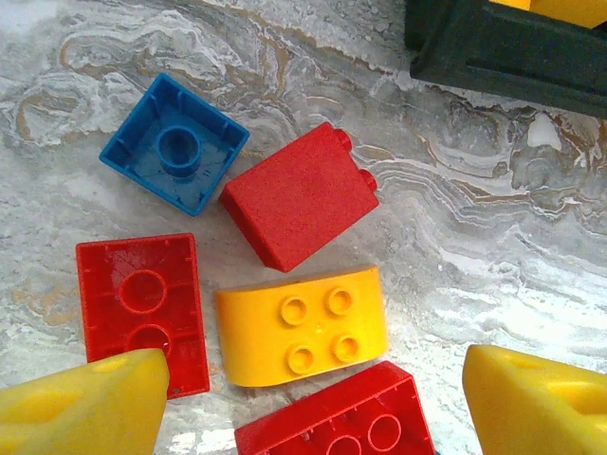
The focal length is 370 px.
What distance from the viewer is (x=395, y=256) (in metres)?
0.156

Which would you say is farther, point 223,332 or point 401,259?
point 401,259

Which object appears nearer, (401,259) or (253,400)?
(253,400)

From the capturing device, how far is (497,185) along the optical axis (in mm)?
173

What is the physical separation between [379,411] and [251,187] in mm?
87

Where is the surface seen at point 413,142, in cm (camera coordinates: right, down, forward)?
(4.6, -3.7, 16.1)

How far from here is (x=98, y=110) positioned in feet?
0.413

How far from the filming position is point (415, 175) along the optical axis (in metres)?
0.161

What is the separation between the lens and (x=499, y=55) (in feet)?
0.409

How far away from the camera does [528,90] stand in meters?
0.139

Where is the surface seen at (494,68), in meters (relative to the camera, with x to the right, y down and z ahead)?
(0.065, -0.056, 0.129)

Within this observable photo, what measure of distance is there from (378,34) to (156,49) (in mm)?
91

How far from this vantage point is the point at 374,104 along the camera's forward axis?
0.156 m

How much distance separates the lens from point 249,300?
0.398ft

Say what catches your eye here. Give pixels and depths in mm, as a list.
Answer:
- yellow brick [303, 327]: 123 mm

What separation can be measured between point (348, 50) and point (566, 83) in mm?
85

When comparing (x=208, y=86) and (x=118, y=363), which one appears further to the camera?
(x=208, y=86)

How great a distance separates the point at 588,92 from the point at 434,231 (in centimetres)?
7.8
